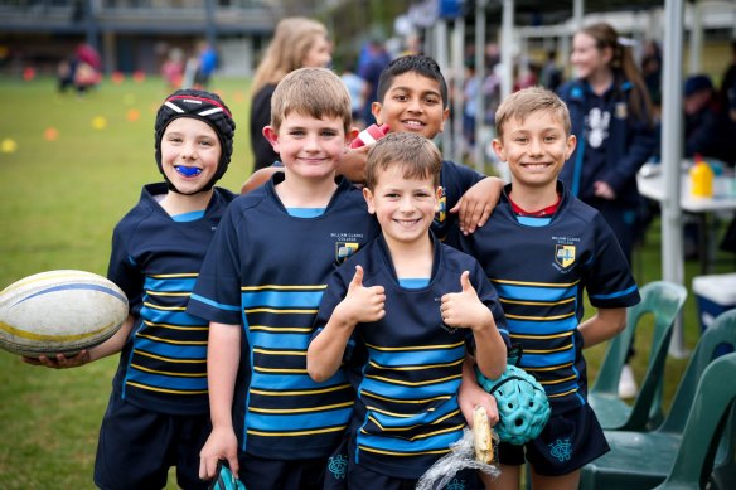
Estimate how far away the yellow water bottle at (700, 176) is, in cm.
654.7
